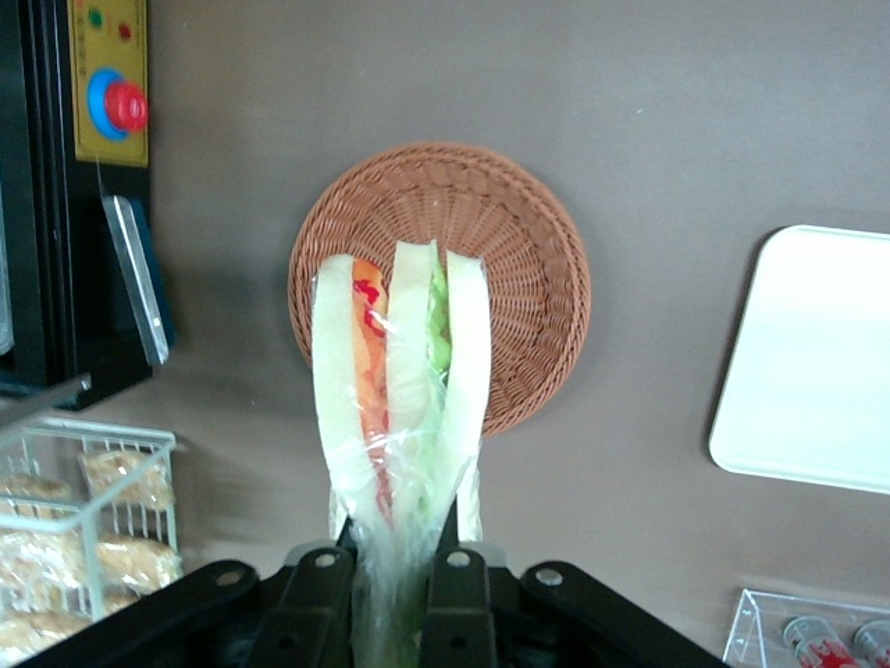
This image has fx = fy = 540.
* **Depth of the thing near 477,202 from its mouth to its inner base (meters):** 0.04 m
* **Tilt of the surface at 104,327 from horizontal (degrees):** 87°
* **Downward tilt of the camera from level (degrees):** 73°
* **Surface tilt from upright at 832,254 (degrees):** 89°
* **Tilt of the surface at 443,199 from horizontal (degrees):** 1°
